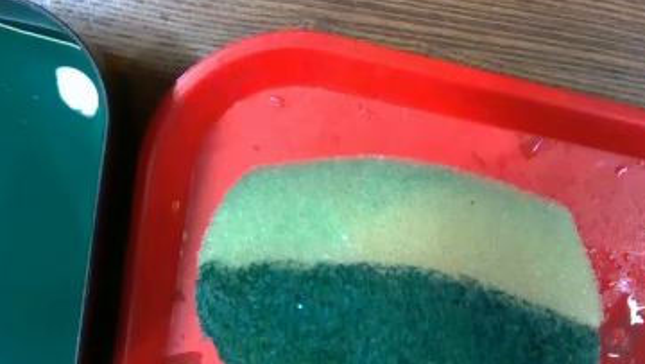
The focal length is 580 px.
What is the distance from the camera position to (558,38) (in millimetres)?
188

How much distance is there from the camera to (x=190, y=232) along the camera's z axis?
19.5cm

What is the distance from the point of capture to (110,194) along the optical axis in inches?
7.43

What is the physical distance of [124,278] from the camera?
0.621 feet

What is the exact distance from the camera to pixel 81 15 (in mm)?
187

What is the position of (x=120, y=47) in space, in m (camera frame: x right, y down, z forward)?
(-0.060, -0.040, 0.188)

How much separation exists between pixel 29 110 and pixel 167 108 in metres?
0.05

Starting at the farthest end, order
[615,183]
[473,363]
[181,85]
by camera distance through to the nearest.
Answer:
[615,183], [181,85], [473,363]

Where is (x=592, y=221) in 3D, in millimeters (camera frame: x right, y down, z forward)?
(95, 14, 195)

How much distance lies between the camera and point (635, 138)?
18.2 cm

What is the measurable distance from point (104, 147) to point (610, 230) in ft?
0.55

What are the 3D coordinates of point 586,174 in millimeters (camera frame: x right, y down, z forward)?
(91, -3, 192)

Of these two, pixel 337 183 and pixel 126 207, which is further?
pixel 126 207

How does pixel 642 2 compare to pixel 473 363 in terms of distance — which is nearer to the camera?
pixel 473 363

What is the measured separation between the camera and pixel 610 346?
0.667 feet

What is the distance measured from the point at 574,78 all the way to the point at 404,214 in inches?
5.32

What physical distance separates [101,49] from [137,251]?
6.3 cm

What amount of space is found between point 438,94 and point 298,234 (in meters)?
0.11

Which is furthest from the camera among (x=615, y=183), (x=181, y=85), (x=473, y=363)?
(x=615, y=183)

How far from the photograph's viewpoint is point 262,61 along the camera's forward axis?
0.574ft

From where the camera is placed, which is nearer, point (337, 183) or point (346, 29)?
point (337, 183)

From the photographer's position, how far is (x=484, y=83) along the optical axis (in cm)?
17.3

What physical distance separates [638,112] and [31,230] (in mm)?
195
